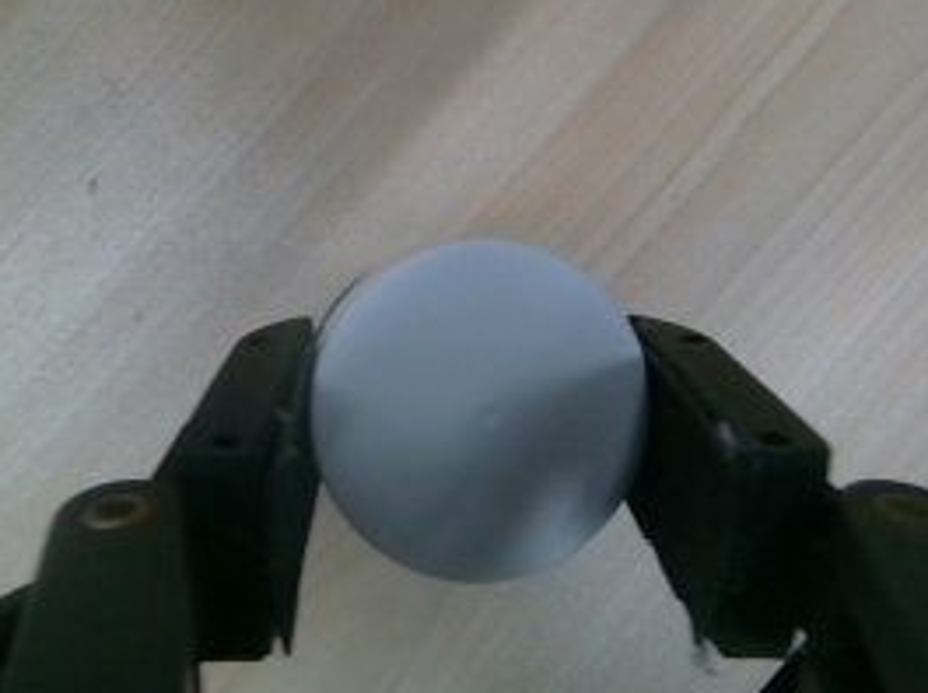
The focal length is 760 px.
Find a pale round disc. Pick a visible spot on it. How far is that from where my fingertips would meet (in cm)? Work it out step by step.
Where the fingertips would meet: at (460, 379), depth ≈ 11.4 cm
Pale round disc: at (481, 397), depth ≈ 8.9 cm
Forward = object depth - fingertip depth = 8.9 - 11.4 = -2.5 cm
Right of the fingertips ≈ 0.0 cm
Down from the fingertips ≈ 0.0 cm
Distance = sqrt(forward^2 + right^2 + down^2) = sqrt((-2.5)^2 + 0.0^2 + 0.0^2) = 2.5 cm
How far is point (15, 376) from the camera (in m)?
0.133
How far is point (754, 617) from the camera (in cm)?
7.5
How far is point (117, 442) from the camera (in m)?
0.136
